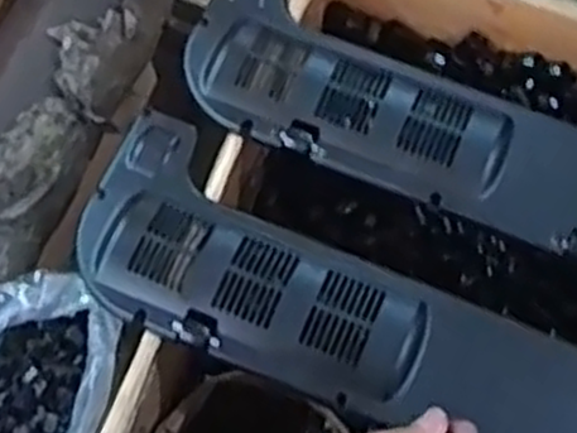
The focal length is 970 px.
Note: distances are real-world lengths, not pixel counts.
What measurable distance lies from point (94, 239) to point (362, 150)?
0.727ft

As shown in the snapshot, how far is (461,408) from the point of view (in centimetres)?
70.7

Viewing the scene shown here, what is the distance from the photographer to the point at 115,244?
75.1 centimetres

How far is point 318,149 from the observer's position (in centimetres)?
77.7

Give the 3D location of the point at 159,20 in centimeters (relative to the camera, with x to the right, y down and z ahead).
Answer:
(-11.5, -17.5, 86.7)

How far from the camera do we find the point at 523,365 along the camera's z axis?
72.3 centimetres

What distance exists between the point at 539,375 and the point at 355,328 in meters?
0.140

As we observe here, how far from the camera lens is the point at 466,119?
778 millimetres

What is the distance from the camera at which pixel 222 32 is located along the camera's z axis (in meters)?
0.813

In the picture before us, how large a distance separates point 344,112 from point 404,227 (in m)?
0.181

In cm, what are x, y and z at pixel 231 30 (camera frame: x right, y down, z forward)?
(-4.8, -15.6, 81.1)

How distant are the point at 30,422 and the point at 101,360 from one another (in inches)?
2.93

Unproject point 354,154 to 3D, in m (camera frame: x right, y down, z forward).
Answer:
(0.052, -0.050, 0.774)

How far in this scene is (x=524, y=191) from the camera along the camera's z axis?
75.9 cm

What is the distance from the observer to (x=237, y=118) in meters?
0.786

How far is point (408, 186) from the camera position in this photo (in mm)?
765

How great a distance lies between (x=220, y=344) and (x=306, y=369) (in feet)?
0.219

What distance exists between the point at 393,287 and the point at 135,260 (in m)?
0.197
